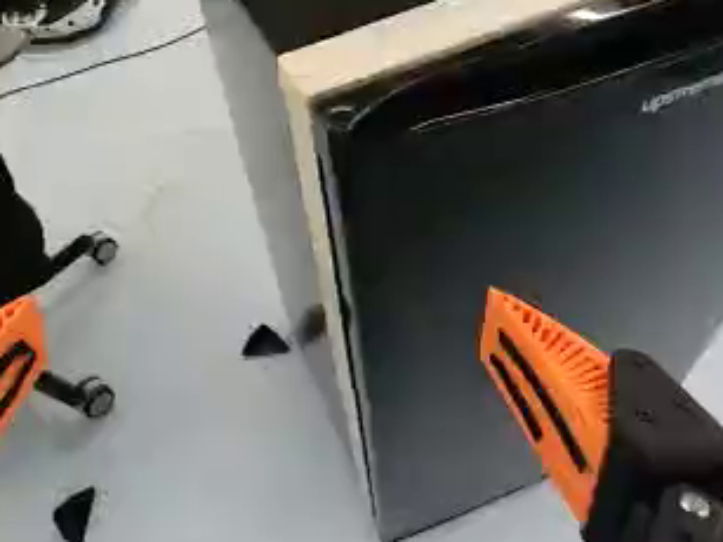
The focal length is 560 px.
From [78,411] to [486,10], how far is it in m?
1.02

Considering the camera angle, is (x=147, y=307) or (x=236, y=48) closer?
(x=236, y=48)

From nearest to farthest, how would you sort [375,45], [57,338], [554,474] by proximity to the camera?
[554,474] < [375,45] < [57,338]

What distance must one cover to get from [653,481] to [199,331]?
3.519ft

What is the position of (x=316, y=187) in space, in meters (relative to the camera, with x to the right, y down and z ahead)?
(-0.029, -0.054, 0.358)

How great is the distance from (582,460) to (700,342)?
0.71 metres

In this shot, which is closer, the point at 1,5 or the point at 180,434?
the point at 180,434

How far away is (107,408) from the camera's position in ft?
3.36

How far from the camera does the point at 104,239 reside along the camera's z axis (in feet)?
3.98

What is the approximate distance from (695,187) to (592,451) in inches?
15.95

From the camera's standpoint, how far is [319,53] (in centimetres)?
31.4

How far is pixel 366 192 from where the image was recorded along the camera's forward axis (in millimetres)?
324

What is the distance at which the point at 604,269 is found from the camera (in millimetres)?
509

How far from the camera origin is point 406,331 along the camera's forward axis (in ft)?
1.49

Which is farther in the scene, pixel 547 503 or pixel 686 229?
pixel 547 503

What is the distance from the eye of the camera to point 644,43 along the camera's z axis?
1.091 feet

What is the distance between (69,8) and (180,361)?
1.56 m

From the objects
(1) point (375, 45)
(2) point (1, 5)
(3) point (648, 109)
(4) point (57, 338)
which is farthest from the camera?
(2) point (1, 5)

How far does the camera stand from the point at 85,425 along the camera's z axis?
1.02 metres

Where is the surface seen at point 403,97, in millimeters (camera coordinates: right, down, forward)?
(22, -91, 294)

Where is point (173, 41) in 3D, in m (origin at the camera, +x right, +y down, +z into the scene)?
(-0.666, -0.816, 1.836)

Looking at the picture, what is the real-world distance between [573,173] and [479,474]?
52.6cm

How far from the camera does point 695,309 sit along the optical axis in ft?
2.20
